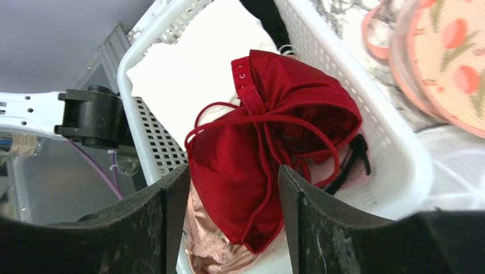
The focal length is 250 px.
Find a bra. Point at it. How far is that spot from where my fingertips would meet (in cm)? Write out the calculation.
Where the fingertips would meet: at (232, 169), depth ≈ 14.9 cm
Bra: at (269, 154), depth ≈ 21.4 cm
Ahead = object depth − fingertip depth = 21.4 − 14.9 = 6.5 cm
Right of the fingertips ≈ 2.8 cm
Down from the fingertips ≈ -0.4 cm
Straight-line distance = √(ahead² + right² + down²) = √(6.5² + 2.8² + (-0.4)²) = 7.1 cm
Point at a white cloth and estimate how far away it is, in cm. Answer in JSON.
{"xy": [189, 75], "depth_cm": 31.2}
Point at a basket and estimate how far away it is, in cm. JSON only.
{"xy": [400, 148], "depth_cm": 18.7}
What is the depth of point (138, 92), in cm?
34.4
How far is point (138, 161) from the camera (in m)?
0.469
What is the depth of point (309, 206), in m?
0.084
